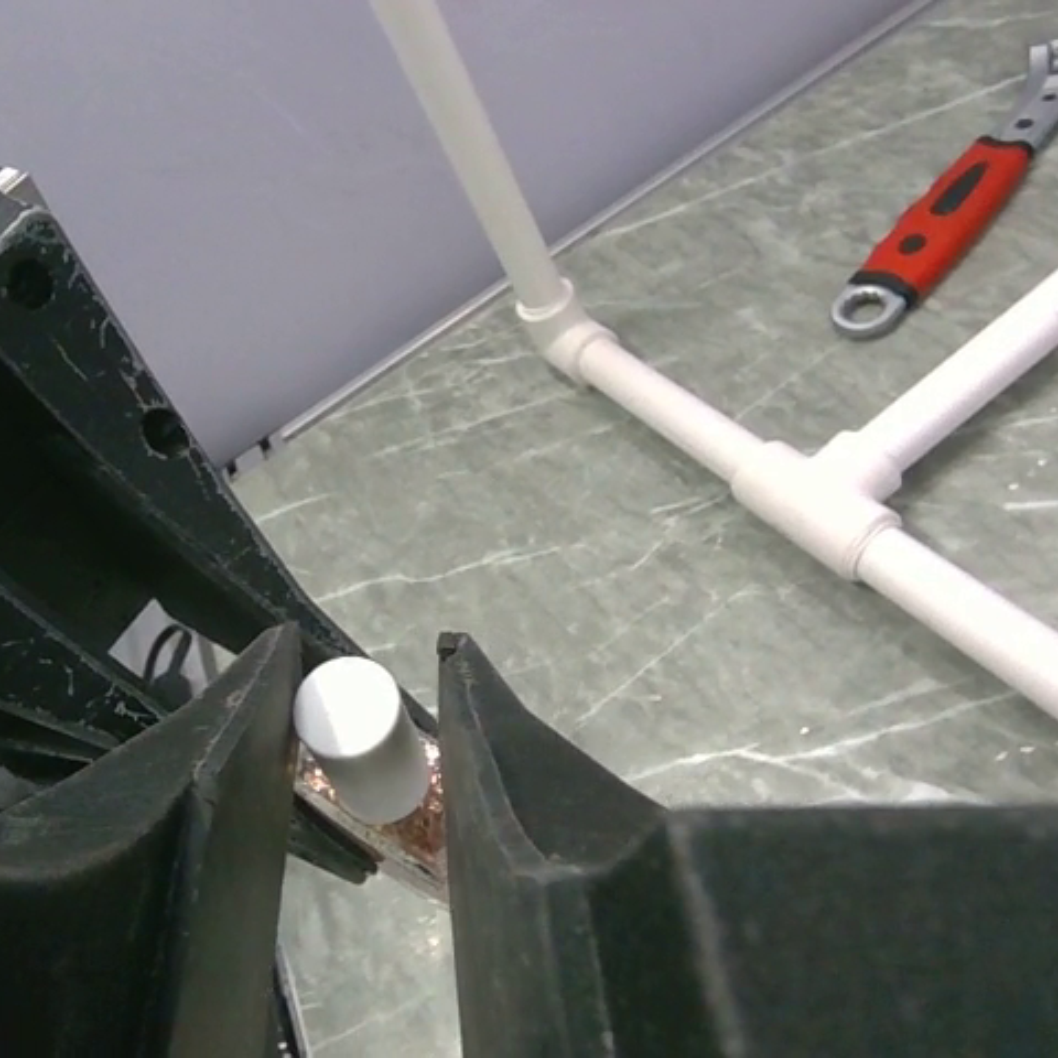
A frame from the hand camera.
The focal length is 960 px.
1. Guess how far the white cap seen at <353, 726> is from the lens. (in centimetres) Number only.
13.4
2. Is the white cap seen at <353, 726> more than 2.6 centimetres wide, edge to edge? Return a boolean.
False
